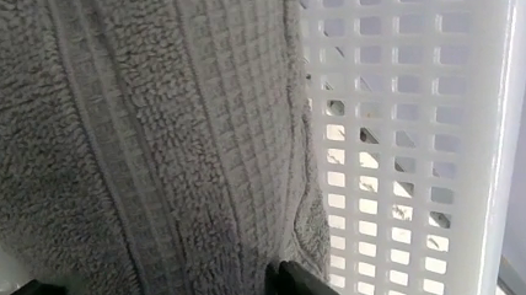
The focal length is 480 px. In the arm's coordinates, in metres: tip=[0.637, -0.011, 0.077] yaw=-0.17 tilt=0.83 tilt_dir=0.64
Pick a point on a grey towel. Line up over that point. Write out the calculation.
Grey towel: pixel (79, 53)
Going straight down, the gripper lands at: (176, 266)
Gap right in the image ≈ -0.041 m
Gap up in the image ≈ 0.064 m
Image right, in the arm's axes = (cos(yaw), sin(yaw)) = (cos(-0.17), sin(-0.17)) = (0.986, -0.169)
Image up, in the arm's axes = (-sin(yaw), cos(yaw)) = (0.169, 0.986)
Move = gap right × image right + gap up × image up = -0.041 × (0.986, -0.169) + 0.064 × (0.169, 0.986) = (-0.030, 0.070) m
Goal = tip + move = (0.637, -0.011) + (-0.030, 0.070) = (0.607, 0.059) m
Length of the move = √((-0.030)² + 0.070²) = 0.076 m
Lined up before moving (within 0.02 m)? 0.076 ≥ 0.02, so no
